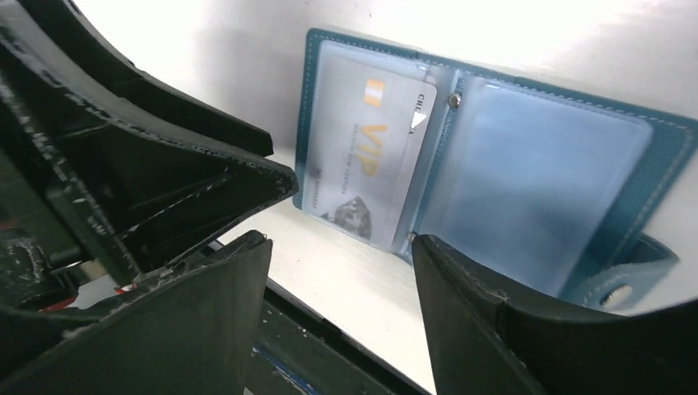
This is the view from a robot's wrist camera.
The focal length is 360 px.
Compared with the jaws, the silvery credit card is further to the right in the image.
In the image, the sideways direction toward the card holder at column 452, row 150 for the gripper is right.
